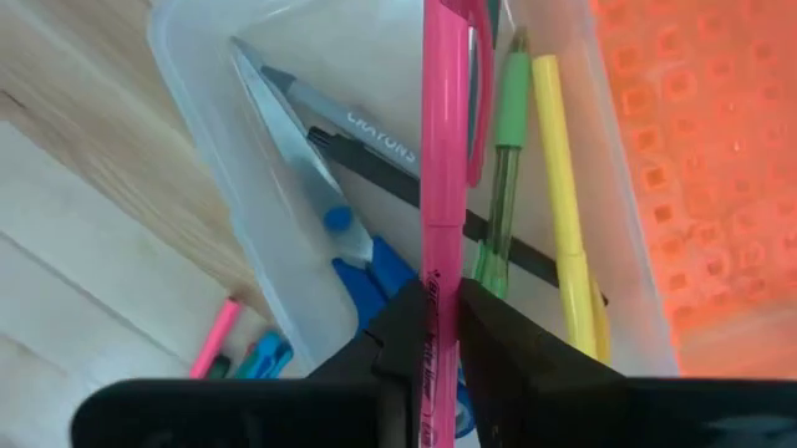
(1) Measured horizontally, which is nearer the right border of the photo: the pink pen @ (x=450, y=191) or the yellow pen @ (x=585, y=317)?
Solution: the yellow pen
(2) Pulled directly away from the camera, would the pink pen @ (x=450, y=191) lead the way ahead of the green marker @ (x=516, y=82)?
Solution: no
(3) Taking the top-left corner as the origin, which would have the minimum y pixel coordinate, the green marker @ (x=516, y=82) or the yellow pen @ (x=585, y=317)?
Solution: the green marker
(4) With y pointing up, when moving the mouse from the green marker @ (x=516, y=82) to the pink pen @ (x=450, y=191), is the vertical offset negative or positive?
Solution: negative
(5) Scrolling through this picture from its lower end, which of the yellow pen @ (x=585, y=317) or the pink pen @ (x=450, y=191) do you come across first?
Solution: the yellow pen
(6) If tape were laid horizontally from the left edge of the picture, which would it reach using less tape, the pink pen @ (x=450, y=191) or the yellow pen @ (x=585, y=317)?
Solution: the pink pen
